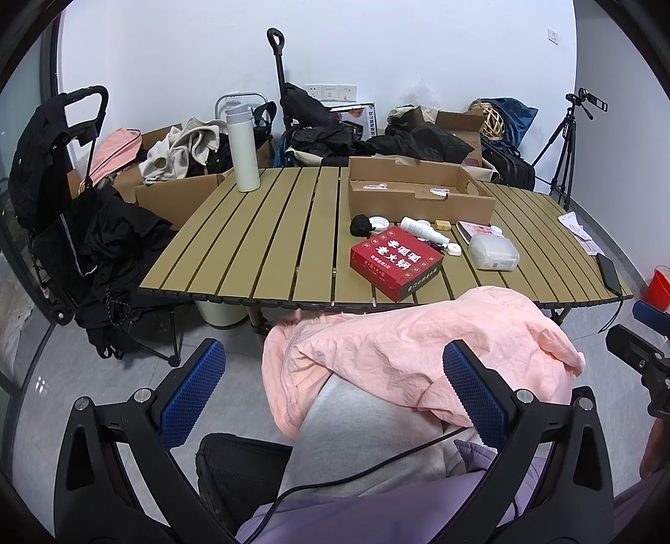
| estimated 3D distance, the tall white insulated bottle seen at (x=242, y=146) to the surface at (x=329, y=296) | 42.7 cm |
| red printed carton (x, y) | (x=395, y=261) |
| less depth (the tan slatted folding table seen at (x=268, y=234) vs the surface at (x=404, y=158)) | the tan slatted folding table seen at (x=268, y=234) |
| black fuzzy ball pixel | (x=361, y=224) |
